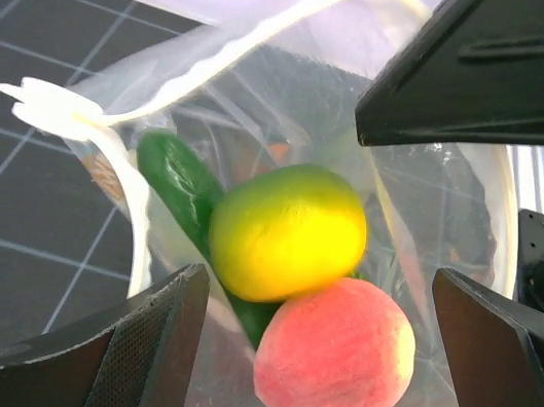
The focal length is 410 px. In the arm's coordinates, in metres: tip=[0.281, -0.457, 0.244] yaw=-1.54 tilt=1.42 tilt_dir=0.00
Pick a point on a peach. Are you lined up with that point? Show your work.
Peach: at (336, 349)
Going straight down, the gripper lands at: (305, 307)
Gap right in the picture ≈ 0.013 m
Gap up in the picture ≈ -0.018 m
Picture right, in the arm's axes = (cos(yaw), sin(yaw)) = (cos(-1.54), sin(-1.54)) = (0.031, -1.000)
Picture up, in the arm's axes = (-sin(yaw), cos(yaw)) = (1.000, 0.031)
Move = gap right × picture right + gap up × picture up = 0.013 × (0.031, -1.000) + (-0.018) × (1.000, 0.031) = (-0.018, -0.014) m
Target = tip + move = (0.281, -0.457) + (-0.018, -0.014) = (0.263, -0.471) m
Distance to move = √((-0.018)² + (-0.014)²) = 0.023 m
Lined up (within 0.02 m)? 0.023 ≥ 0.02, so no
